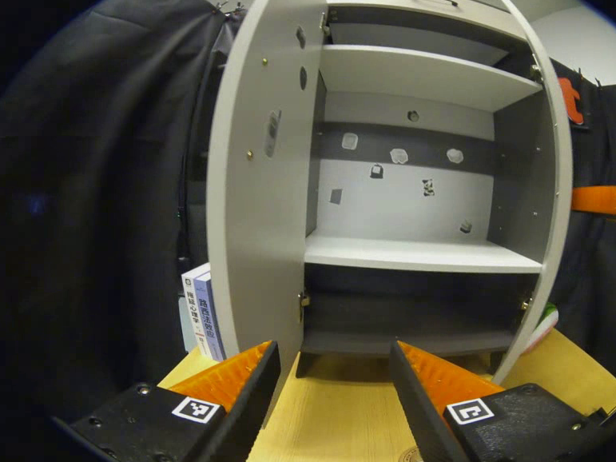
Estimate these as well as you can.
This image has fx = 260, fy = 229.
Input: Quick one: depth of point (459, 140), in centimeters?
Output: about 57.7 centimeters
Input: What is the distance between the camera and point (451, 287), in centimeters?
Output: about 61.2 centimeters
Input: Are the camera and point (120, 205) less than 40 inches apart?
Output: yes
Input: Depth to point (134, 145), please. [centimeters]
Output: about 54.4 centimeters
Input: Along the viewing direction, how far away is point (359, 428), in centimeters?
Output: about 32.3 centimeters
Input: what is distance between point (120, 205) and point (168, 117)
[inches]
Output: about 12.3 inches
